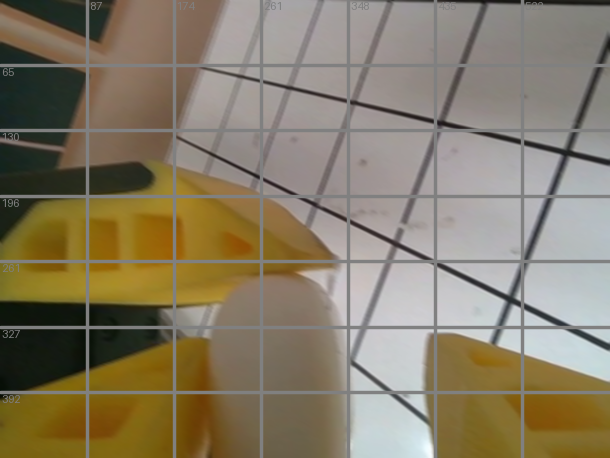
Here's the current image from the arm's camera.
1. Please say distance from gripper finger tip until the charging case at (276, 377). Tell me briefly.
Close to 0.019 m.
